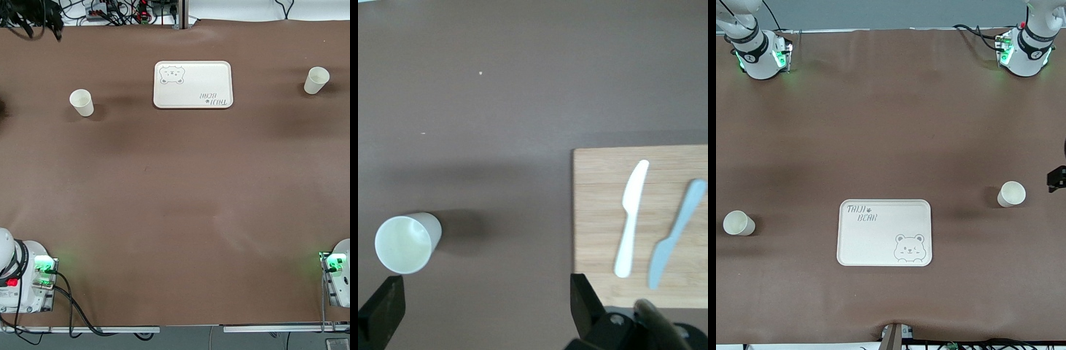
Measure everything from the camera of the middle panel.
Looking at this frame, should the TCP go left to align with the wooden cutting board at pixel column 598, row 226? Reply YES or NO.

NO.

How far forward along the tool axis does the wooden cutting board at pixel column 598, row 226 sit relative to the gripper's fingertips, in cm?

24.2

